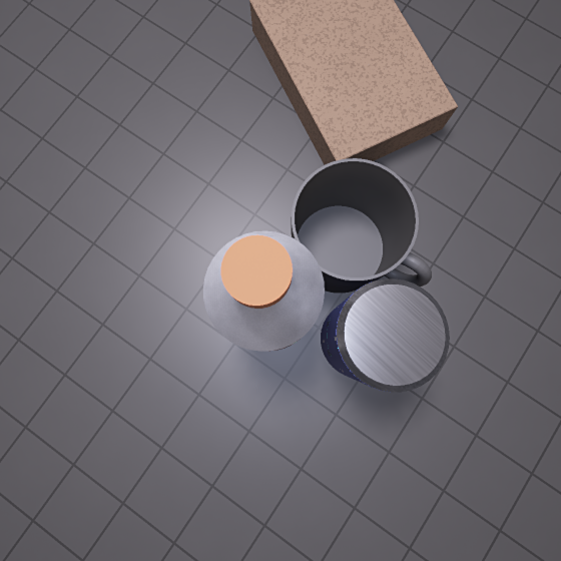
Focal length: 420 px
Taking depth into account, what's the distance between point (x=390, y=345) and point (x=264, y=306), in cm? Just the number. 9.6
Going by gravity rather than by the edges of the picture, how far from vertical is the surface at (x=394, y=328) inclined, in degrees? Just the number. 90
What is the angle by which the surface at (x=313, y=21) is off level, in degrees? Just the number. 0
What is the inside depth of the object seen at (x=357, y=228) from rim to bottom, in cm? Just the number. 8.4
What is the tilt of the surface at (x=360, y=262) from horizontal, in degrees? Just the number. 0
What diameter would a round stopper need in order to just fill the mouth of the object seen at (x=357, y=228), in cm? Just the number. 8.3
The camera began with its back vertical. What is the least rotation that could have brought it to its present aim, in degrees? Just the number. 81
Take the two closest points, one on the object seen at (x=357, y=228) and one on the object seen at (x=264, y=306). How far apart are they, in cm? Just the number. 0.5
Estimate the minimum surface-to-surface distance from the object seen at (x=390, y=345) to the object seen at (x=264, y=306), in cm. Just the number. 1.2
